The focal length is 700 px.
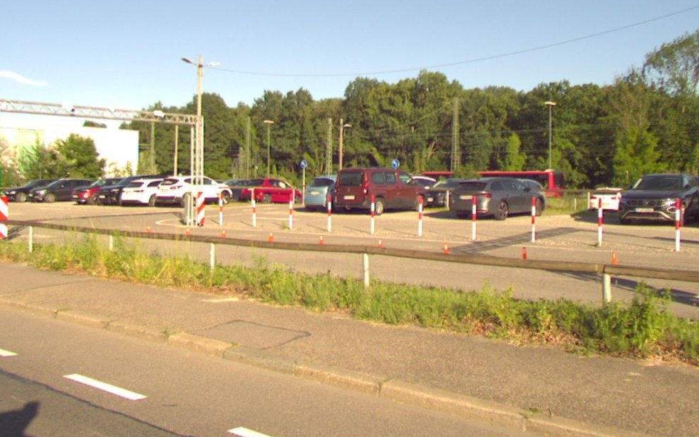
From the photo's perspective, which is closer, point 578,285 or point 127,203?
point 578,285

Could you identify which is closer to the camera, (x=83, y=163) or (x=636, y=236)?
(x=636, y=236)

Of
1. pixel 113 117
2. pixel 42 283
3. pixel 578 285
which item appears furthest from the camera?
pixel 113 117

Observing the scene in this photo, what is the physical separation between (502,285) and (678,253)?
223 inches

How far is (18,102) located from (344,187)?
12970 mm

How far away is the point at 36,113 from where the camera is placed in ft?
59.1

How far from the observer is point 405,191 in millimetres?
28838

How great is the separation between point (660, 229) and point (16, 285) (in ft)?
51.9

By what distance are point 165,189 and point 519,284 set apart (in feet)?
89.8

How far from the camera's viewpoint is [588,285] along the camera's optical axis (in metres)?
9.93

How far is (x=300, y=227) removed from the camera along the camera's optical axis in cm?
2142

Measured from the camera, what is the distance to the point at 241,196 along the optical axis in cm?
3919

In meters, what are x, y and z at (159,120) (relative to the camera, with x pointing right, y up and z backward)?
(-5.90, 2.96, -21.34)

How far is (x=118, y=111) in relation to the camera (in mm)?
20003

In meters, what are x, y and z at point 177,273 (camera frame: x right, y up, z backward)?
(-2.54, -0.79, -10.29)

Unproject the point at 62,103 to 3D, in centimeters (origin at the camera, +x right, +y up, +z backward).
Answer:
(-781, 304, -1859)

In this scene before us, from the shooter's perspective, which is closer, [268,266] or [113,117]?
[268,266]

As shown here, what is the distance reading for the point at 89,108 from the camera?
758 inches

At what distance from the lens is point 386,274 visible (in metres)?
11.3

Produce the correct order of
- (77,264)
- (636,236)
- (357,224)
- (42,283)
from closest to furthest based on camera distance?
1. (42,283)
2. (77,264)
3. (636,236)
4. (357,224)

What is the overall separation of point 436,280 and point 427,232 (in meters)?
8.73

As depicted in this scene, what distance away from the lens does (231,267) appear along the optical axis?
38.8ft

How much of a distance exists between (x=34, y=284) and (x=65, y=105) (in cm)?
895
